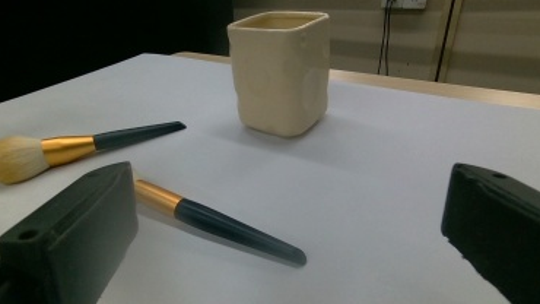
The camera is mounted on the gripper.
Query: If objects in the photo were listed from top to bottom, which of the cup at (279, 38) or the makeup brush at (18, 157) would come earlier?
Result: The cup
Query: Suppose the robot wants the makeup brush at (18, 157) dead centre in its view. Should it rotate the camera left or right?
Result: Left
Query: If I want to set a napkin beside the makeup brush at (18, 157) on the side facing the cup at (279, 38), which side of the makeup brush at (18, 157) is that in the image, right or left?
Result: Right
